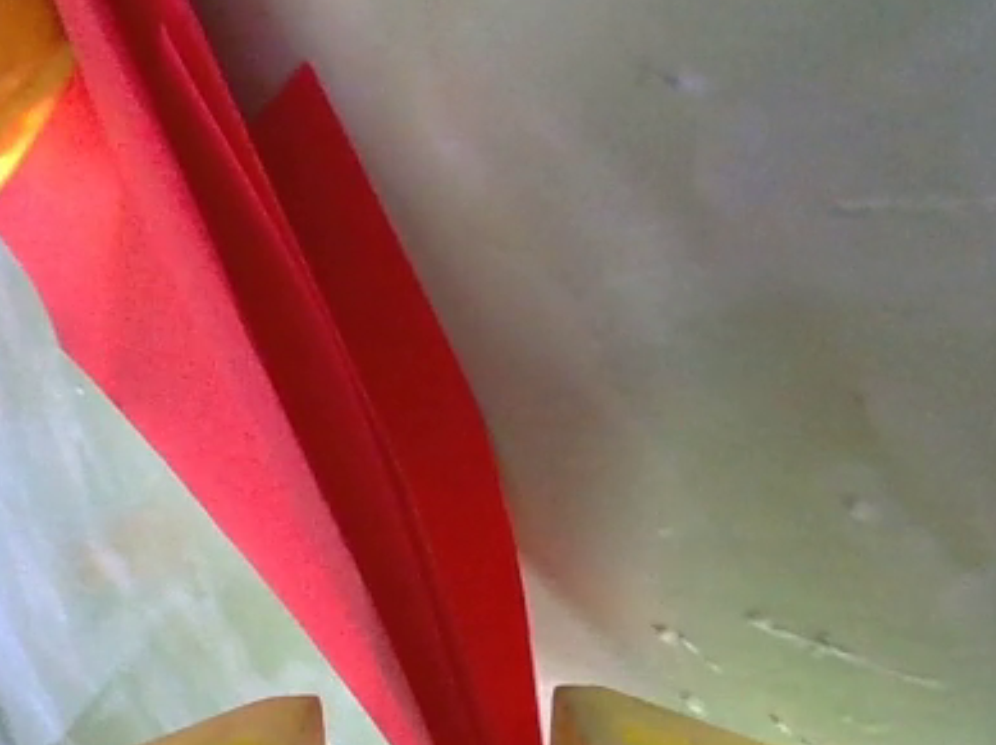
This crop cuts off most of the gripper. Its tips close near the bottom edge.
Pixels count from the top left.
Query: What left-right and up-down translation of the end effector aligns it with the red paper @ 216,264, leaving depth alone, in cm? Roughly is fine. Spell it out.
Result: Left by two centimetres and up by four centimetres.
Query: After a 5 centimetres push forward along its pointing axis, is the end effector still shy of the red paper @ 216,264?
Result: No.
